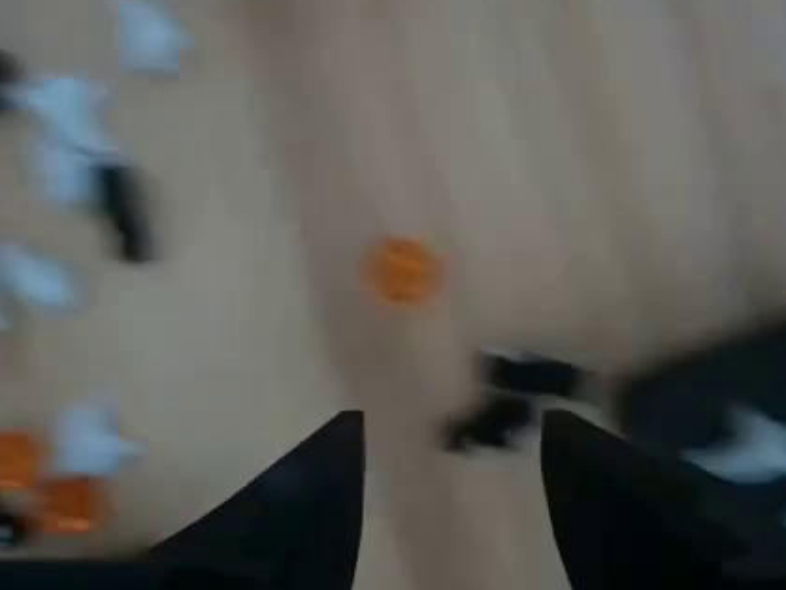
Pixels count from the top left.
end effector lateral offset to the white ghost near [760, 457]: 11.7 cm right
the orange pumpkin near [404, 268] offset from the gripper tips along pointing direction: 11.4 cm
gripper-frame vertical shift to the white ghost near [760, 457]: 6.0 cm down
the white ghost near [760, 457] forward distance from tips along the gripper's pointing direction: 8.9 cm
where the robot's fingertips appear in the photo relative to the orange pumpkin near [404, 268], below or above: below
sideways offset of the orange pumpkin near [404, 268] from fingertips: 0.7 cm left
